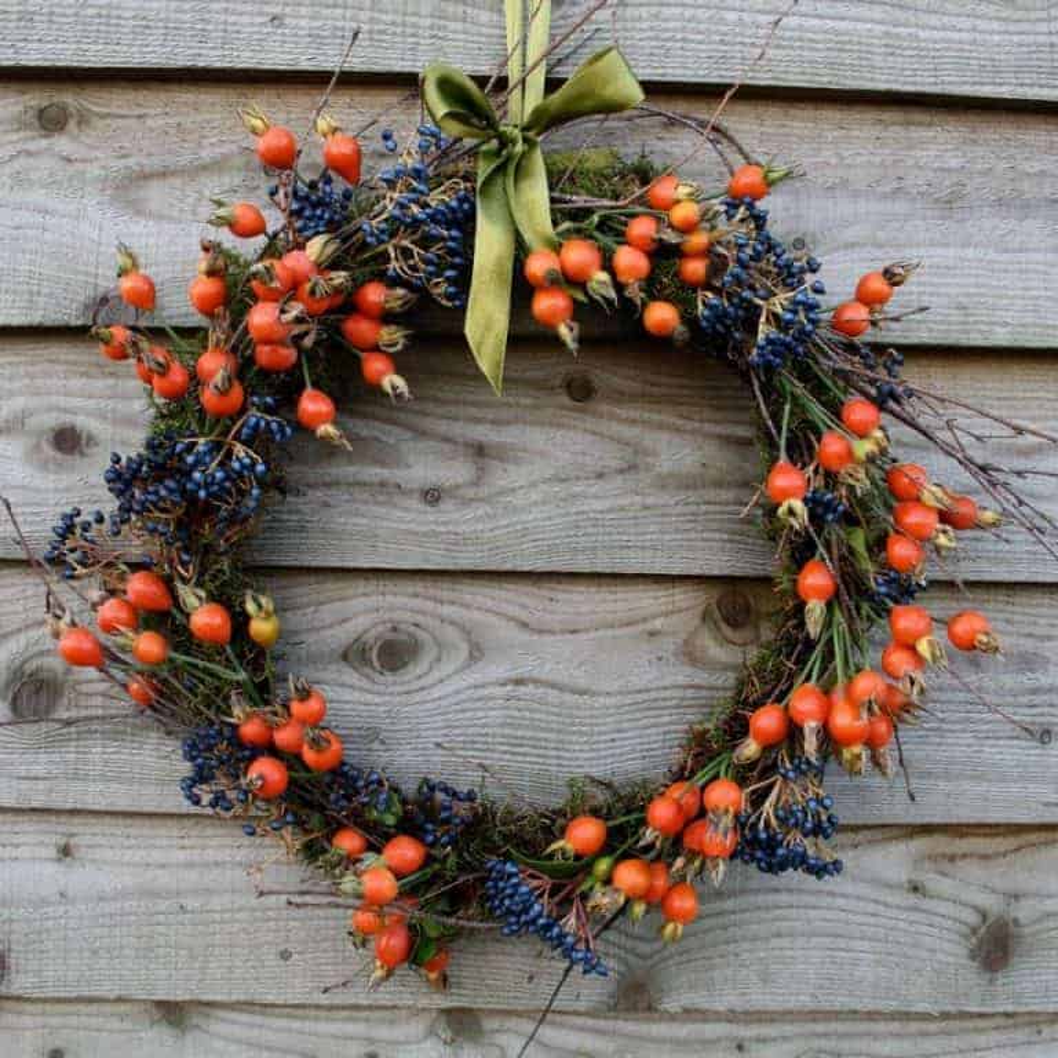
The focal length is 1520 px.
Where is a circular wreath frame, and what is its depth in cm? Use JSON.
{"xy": [237, 469], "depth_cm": 64.1}
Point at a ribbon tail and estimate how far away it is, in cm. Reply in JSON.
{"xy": [491, 269], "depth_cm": 65.9}
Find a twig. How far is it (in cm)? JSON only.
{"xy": [334, 79], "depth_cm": 62.9}
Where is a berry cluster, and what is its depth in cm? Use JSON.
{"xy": [423, 222], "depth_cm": 64.6}
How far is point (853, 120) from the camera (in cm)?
72.7
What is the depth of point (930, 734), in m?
0.73
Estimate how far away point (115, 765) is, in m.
0.72
